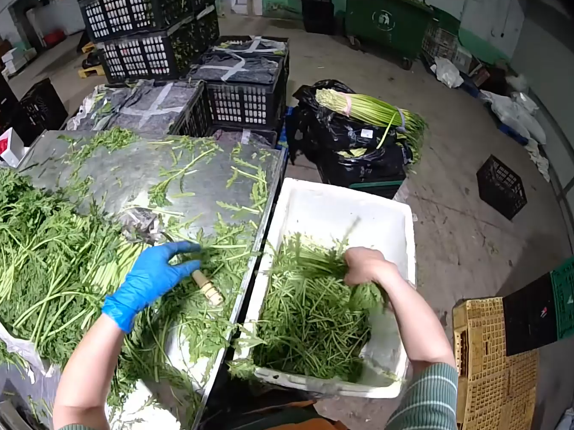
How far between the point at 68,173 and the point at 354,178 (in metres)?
1.253

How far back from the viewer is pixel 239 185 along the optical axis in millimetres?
673

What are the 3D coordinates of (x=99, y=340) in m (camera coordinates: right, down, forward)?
(-0.218, 0.151, 0.225)

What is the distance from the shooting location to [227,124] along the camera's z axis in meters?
1.320

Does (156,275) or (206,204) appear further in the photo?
(206,204)

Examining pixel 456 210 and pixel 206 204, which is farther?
pixel 456 210

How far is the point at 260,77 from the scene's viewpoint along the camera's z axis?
45.27 inches

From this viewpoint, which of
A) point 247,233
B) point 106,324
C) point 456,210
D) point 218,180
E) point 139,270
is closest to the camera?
point 106,324

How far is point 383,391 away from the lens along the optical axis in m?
0.509

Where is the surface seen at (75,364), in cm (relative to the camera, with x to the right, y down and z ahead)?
(-24.6, 18.2, 19.7)

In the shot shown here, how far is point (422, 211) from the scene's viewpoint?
69.22 inches

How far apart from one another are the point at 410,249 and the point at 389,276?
0.417 meters

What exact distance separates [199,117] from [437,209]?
5.698 feet

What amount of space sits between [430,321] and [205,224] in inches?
20.43

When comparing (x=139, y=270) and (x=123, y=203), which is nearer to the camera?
(x=139, y=270)

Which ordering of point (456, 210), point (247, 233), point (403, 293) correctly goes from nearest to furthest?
point (403, 293), point (247, 233), point (456, 210)

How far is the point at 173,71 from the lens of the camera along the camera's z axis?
1.111 meters

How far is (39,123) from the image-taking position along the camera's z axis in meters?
1.704

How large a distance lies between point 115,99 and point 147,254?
3.762 ft

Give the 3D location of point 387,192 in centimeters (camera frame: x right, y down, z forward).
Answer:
(59.9, -13.7, 146.1)

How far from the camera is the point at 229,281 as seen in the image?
52.7 cm

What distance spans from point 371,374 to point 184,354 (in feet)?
1.859

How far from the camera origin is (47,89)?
5.214 ft
